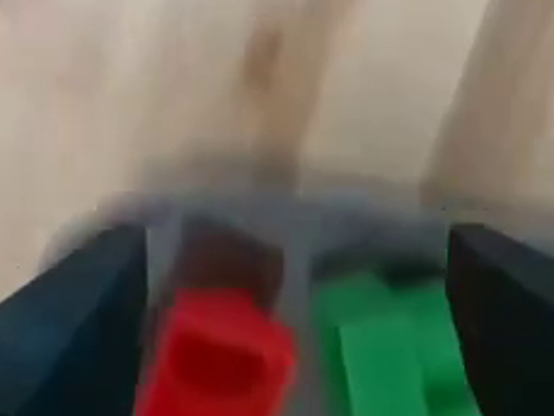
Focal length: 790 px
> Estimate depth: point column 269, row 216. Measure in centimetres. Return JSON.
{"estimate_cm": 22.3}
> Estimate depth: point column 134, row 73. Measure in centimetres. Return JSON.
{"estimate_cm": 20.9}
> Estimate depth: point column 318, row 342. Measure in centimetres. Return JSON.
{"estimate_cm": 21.6}
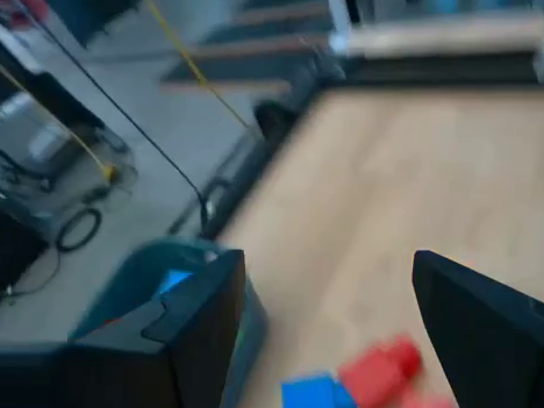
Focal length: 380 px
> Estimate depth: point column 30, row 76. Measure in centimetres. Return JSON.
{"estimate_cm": 246.0}
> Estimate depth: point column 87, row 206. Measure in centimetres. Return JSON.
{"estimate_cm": 228.2}
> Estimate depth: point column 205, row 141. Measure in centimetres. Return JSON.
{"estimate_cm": 223.0}
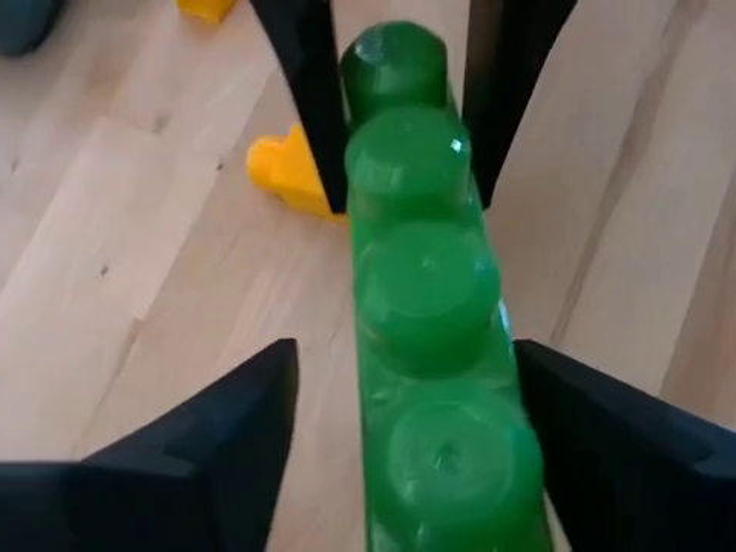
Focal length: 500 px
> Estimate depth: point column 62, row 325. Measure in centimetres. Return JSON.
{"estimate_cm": 26.2}
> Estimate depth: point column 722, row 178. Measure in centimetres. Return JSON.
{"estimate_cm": 22.5}
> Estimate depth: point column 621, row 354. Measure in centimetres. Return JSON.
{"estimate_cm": 21.3}
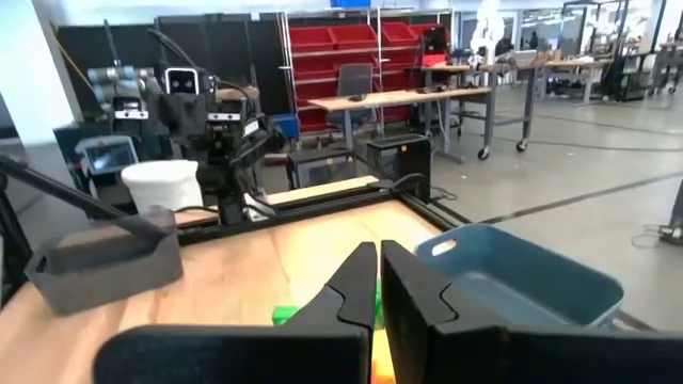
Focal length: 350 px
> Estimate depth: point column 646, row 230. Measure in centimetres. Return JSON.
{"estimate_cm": 218.2}
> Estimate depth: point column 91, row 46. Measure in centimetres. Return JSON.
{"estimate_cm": 393.0}
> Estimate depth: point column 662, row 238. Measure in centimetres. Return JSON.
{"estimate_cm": 207.6}
